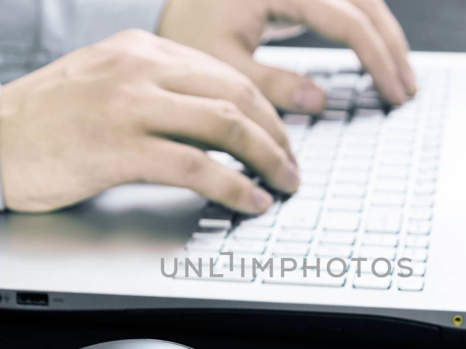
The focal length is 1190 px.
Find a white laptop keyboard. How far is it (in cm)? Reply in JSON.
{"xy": [340, 196], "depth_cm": 56.2}
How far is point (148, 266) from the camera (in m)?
0.511
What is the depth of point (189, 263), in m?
0.509
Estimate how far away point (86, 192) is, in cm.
55.7
